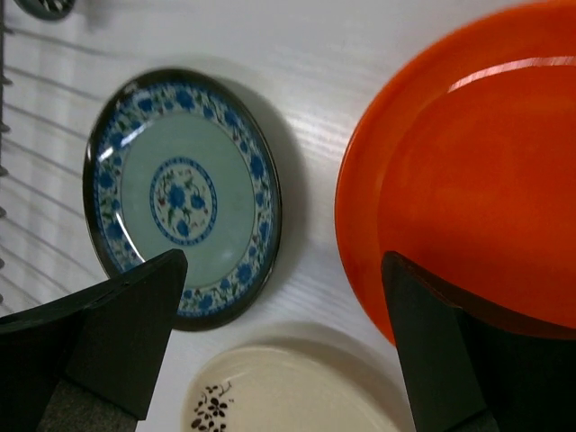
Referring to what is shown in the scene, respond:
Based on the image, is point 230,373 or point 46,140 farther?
point 46,140

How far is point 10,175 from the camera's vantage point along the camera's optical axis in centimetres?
29.9

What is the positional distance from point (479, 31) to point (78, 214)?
278 mm

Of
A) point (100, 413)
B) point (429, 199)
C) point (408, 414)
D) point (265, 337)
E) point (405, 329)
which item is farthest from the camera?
point (265, 337)

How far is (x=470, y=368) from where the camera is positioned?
0.073m

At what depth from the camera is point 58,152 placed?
0.875ft

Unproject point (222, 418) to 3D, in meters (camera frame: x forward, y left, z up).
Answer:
(0.221, 0.046, -0.130)

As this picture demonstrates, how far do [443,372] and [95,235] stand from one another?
9.04 inches

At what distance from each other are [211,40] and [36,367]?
180mm

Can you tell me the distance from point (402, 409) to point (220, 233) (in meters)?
0.133

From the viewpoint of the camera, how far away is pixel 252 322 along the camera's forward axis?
0.678 ft

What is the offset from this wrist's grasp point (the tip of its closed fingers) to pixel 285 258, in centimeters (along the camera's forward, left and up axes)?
(4.3, 0.0, -0.5)

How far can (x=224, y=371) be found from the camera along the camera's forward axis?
0.207 meters

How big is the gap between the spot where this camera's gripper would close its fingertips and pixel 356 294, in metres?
0.041

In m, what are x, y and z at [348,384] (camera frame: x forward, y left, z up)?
(0.171, -0.026, -0.084)

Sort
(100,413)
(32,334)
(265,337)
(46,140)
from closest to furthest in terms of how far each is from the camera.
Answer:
1. (32,334)
2. (100,413)
3. (265,337)
4. (46,140)

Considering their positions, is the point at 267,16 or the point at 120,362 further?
the point at 267,16

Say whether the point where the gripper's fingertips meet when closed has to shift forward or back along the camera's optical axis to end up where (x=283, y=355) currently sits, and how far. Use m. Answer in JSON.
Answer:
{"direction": "forward", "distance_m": 0.035}

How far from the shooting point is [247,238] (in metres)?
0.197

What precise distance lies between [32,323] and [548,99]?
0.557ft

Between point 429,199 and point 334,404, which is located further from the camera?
point 334,404

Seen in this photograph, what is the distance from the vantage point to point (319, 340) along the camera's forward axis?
0.620ft

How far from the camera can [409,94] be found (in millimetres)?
142

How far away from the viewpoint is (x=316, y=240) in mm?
183

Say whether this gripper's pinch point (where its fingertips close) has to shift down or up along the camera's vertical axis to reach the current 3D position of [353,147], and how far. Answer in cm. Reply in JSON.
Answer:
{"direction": "up", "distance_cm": 4.8}

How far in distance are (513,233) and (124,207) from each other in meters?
0.226

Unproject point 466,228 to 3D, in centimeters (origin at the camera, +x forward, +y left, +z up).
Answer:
(14.7, -7.1, -0.6)
